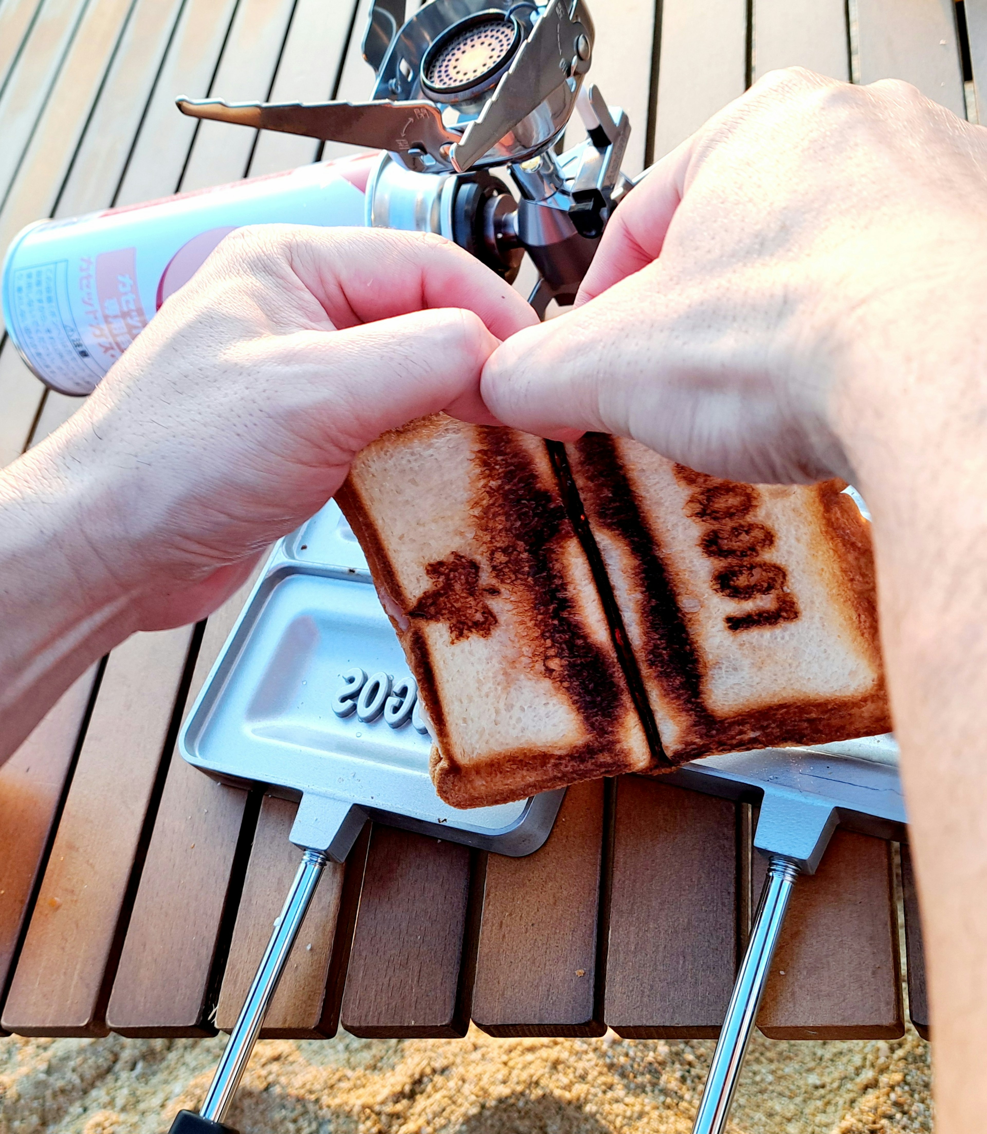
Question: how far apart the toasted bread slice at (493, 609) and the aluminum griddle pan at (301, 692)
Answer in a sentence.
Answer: The actual distance between the toasted bread slice at (493, 609) and the aluminum griddle pan at (301, 692) is close to 2.8 in.

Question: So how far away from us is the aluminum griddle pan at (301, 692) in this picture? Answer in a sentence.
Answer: From where the picture was taken, the aluminum griddle pan at (301, 692) is about 11.4 in away.

